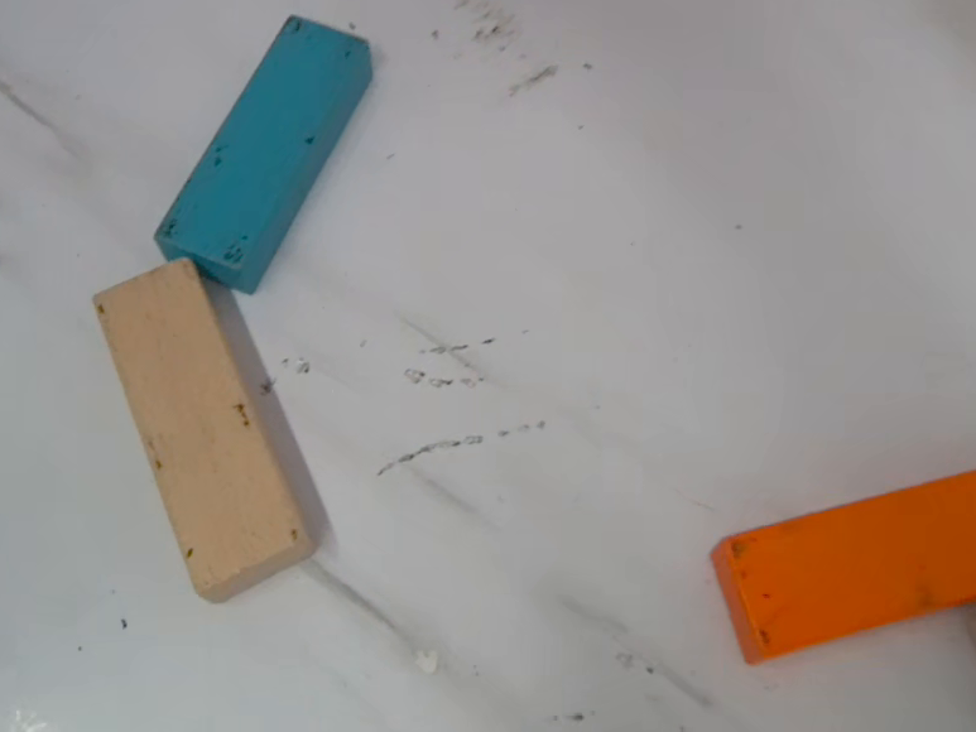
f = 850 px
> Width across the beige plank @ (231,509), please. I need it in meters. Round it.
approximately 0.03 meters
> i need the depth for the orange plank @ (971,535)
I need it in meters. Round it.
approximately 0.22 meters
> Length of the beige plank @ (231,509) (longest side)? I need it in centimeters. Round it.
approximately 9 centimeters
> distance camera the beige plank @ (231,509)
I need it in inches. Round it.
approximately 9 inches
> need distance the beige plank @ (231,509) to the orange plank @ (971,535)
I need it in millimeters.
approximately 194 millimeters
